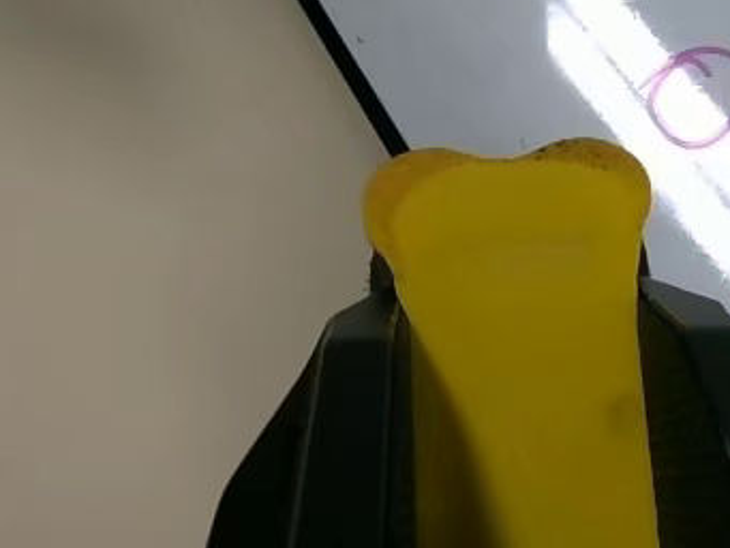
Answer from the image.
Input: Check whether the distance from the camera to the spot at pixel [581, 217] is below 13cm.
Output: Yes.
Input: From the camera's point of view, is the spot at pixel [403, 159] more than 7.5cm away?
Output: Yes.
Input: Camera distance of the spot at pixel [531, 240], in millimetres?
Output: 94mm.
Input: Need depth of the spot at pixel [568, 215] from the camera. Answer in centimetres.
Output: 9.5cm.
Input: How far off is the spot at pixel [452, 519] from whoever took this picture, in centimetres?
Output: 8.4cm.
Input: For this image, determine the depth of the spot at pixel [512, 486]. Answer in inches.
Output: 3.3in.
